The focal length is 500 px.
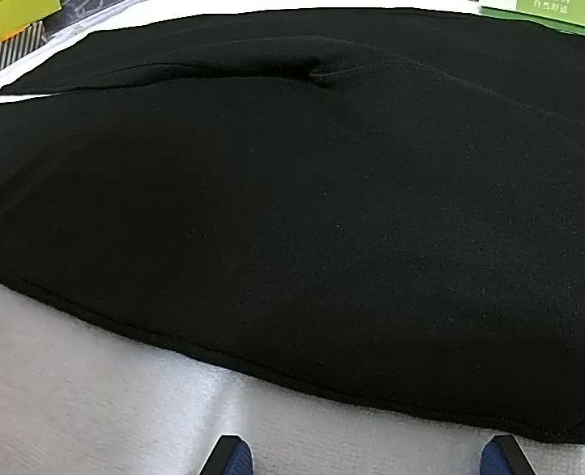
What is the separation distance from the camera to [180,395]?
0.454 feet

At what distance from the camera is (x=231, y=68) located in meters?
0.311

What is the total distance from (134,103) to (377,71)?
0.499 ft

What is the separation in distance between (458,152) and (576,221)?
0.061 m

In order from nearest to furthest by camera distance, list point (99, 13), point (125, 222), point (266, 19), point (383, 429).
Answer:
point (383, 429), point (125, 222), point (266, 19), point (99, 13)

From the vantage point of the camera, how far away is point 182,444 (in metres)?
0.126

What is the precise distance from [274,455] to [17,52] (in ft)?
2.263

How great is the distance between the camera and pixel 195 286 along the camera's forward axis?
166 millimetres

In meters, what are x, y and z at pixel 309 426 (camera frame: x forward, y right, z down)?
(0.125, 0.004, 0.050)

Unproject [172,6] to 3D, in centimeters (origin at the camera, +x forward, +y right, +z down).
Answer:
(58.6, -16.0, -30.1)

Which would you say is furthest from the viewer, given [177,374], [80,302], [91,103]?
[91,103]

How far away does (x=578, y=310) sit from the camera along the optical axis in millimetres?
126

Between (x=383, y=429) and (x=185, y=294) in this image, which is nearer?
(x=383, y=429)

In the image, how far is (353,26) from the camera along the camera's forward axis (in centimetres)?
36.2

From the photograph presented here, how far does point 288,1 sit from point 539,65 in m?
0.324

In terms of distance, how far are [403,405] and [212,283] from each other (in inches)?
2.97

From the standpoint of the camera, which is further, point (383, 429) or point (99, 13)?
point (99, 13)

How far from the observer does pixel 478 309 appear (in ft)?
0.446

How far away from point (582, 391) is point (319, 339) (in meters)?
0.074

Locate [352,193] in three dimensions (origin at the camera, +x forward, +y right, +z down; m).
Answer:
(0.190, 0.022, -0.017)

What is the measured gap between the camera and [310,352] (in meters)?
0.138

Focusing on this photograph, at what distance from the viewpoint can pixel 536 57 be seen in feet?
0.990

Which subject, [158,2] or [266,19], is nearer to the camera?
[266,19]
